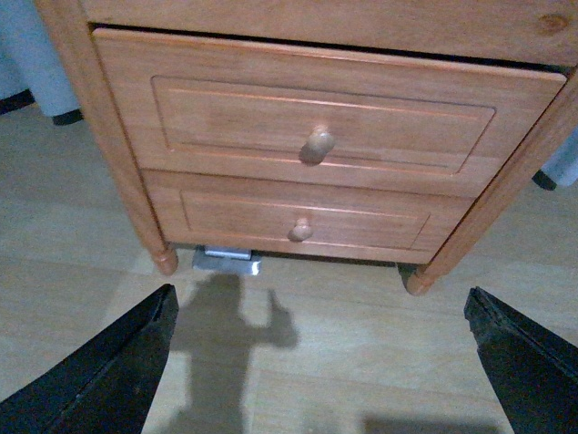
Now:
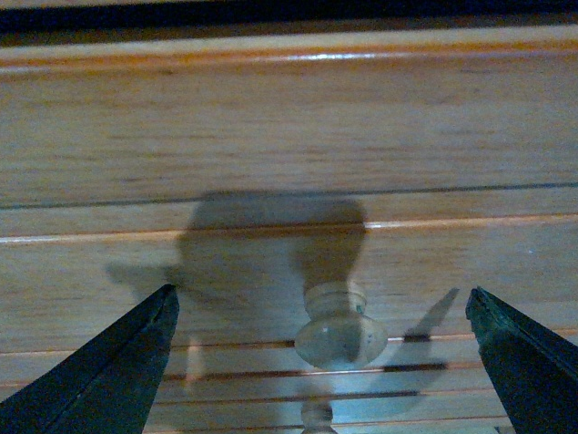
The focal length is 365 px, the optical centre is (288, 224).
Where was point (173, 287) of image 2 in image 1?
on the gripper
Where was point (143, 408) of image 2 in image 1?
on the gripper
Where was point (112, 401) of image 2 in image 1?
on the gripper
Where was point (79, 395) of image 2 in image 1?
on the gripper
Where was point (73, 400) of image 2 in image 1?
on the gripper
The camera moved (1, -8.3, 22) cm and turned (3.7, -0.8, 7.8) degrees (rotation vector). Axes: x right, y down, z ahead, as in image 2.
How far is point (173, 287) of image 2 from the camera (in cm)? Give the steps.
Match in image 1: it moves with the camera, so can't triangulate
Estimated depth ≈ 9.7 cm
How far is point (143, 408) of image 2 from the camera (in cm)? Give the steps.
Match in image 1: it moves with the camera, so can't triangulate
Estimated depth ≈ 8.4 cm
